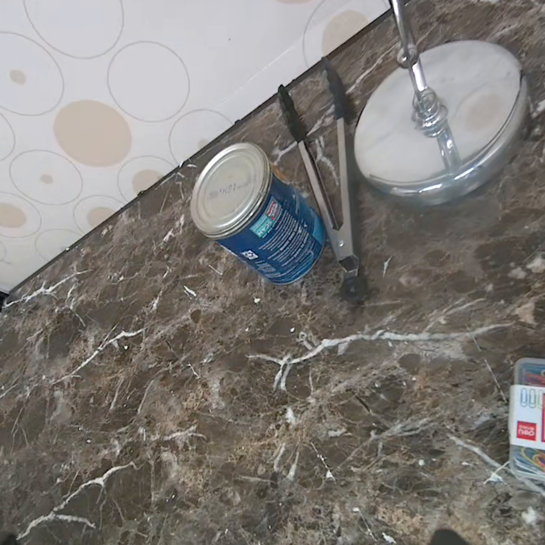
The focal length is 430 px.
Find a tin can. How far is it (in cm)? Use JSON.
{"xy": [250, 210], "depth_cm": 35.0}
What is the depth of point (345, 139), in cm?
42.8
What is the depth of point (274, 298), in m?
0.447
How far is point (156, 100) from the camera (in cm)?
57.8
